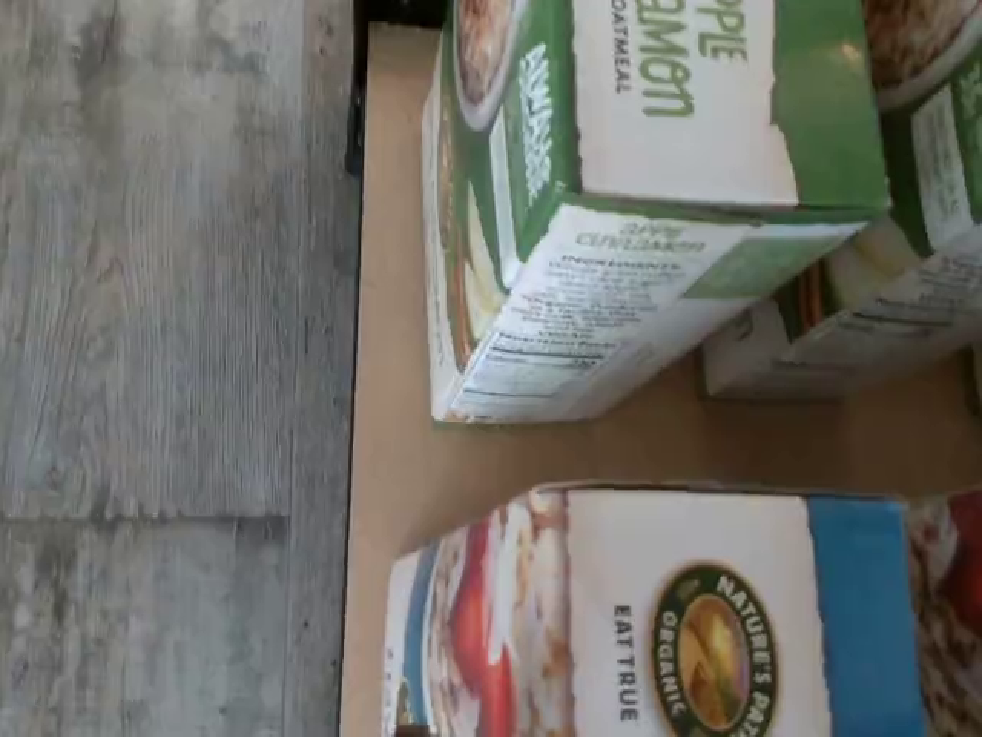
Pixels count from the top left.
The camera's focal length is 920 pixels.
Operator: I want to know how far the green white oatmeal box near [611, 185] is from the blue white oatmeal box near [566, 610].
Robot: Approximately 7.4 cm.
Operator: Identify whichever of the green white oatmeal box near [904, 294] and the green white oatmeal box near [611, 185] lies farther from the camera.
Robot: The green white oatmeal box near [904, 294].
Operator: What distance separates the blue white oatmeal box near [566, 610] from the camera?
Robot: Approximately 14.3 cm.
